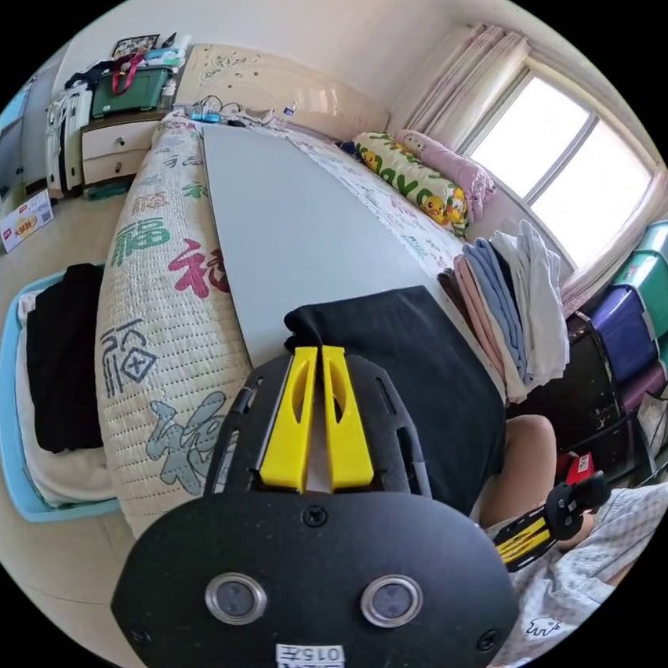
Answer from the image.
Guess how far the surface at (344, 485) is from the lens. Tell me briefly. Close to 5.8 centimeters.
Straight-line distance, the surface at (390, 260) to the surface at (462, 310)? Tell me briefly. I'd say 24.1 centimeters.
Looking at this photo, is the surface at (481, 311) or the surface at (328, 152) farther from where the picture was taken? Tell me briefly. My answer is the surface at (328, 152).
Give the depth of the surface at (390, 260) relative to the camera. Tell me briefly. 44.2 centimeters, roughly.
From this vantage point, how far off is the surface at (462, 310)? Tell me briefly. It's about 51.4 centimeters away.
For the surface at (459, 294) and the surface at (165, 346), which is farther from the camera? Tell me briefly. The surface at (459, 294) is deeper.
